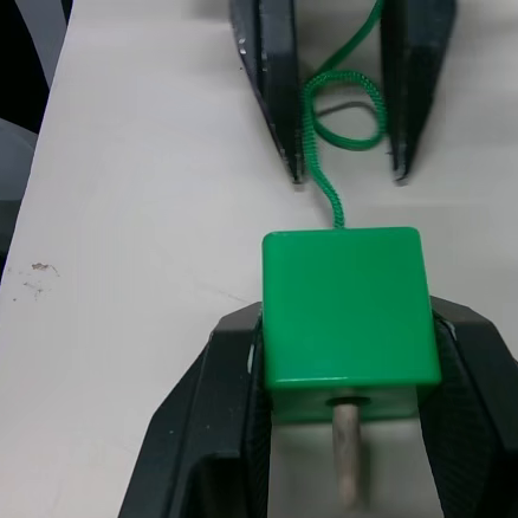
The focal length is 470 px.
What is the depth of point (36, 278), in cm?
11.4
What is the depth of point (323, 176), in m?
0.117
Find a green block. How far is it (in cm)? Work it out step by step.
Location: (348, 324)
Edge pixels: (262, 328), (431, 320)
Span in the image = sqrt((431 - 262)^2 + (328 - 320)^2) = 169 px
True span: about 2.8 cm
Distance from the camera = focal length * true span / span in the image = 470 * 2.8 / 169 = 7.8 cm
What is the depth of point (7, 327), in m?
0.108
